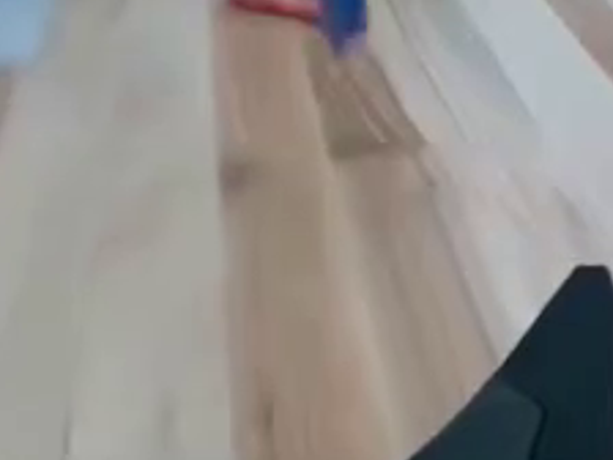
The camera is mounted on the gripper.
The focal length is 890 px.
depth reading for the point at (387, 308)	29 cm
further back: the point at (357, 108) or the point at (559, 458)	the point at (357, 108)
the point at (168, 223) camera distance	35 cm
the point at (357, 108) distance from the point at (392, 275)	11 cm
